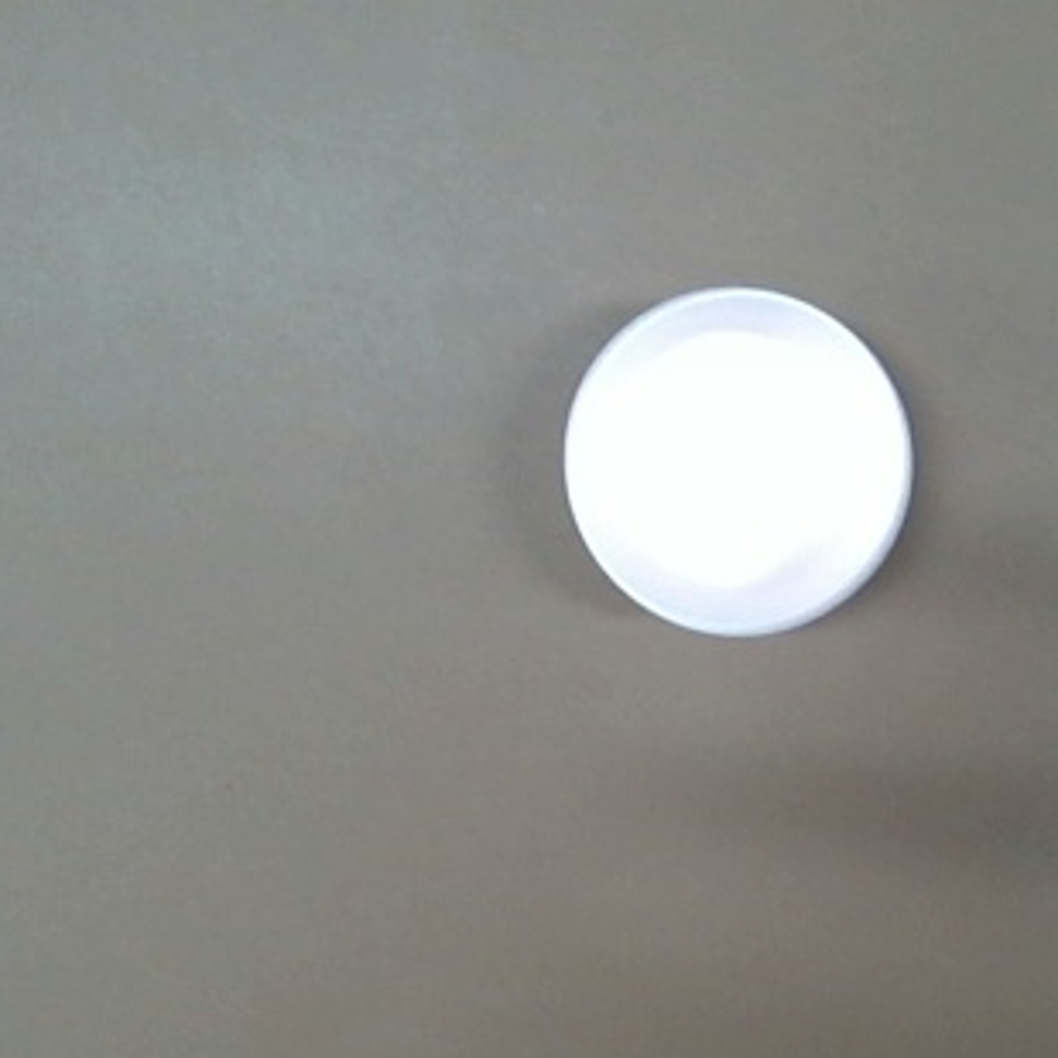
The pale bowl near (737, 457) measures 4.9in across.
